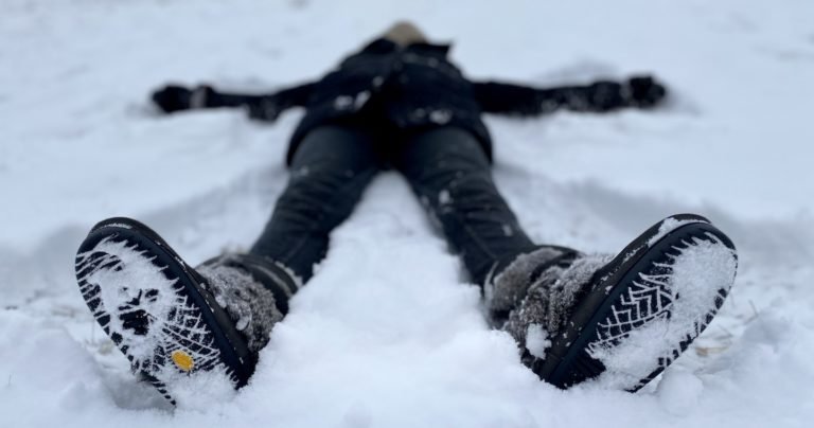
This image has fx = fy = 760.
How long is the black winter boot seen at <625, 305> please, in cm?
24.8
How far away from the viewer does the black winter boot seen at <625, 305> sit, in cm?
78.0
